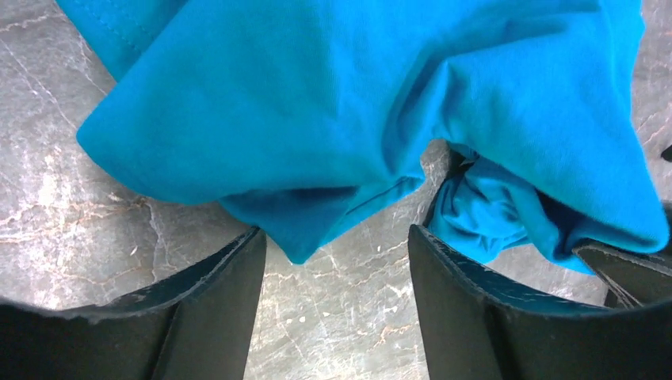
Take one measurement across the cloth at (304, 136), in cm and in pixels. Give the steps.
True span ≈ 18.4 cm
Edge pixels: (77, 136), (635, 136)
Span in pixels = 635 - 77 = 558 px
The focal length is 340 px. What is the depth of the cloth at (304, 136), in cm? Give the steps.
Depth = focal length · true span / span in pixels = 340 · 18.4 / 558 = 11.2 cm
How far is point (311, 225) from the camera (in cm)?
14.6
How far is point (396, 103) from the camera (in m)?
0.134
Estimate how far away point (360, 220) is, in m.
0.177
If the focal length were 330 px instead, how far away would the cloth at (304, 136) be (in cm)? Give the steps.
Depth = focal length · true span / span in pixels = 330 · 18.4 / 558 = 10.9 cm
